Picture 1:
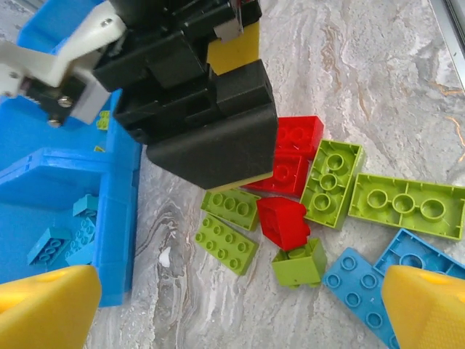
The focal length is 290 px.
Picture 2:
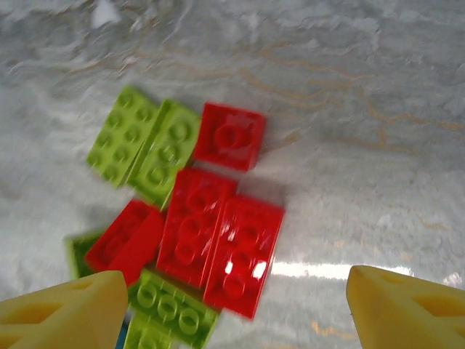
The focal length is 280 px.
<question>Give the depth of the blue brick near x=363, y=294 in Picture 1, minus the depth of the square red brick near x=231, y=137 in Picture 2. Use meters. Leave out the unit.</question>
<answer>0.028</answer>
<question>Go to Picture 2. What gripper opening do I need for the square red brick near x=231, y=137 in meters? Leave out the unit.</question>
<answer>0.035</answer>
